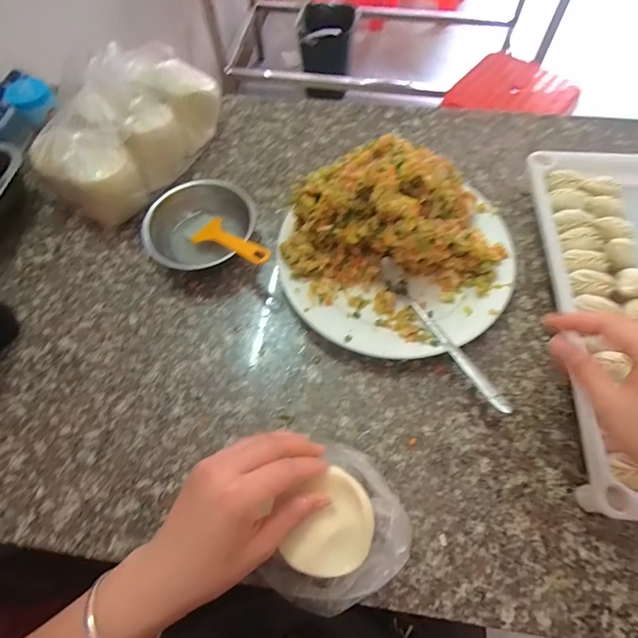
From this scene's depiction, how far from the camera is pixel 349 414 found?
1.233ft

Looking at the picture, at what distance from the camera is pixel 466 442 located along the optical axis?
1.180 ft

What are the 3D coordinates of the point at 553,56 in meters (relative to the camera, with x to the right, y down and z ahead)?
(1.264, -1.410, 2.127)

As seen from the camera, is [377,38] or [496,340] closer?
[496,340]

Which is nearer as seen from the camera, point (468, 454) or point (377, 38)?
point (468, 454)

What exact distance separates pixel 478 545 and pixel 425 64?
2228 millimetres

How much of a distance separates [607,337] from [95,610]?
14.76 inches

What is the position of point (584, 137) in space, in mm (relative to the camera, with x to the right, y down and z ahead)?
(350, -239, 522)

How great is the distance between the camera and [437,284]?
16.74 inches

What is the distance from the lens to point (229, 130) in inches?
22.04

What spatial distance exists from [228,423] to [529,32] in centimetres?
185.1

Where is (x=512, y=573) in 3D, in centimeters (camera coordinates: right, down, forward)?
(15.4, 20.2, 31.5)

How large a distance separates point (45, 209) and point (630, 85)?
265.3 cm

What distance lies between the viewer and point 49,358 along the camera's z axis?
0.415 m

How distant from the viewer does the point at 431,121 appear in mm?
548

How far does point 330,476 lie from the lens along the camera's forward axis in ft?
0.963

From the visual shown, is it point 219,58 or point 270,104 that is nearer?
point 270,104

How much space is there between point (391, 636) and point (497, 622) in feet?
0.433

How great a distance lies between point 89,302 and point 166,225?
121 mm

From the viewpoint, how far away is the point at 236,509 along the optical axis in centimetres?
23.6

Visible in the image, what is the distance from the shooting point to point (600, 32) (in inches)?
81.66

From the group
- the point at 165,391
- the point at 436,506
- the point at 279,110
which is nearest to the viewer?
the point at 436,506

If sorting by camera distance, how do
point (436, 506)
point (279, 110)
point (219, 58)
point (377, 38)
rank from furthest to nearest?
point (377, 38) > point (219, 58) > point (279, 110) > point (436, 506)
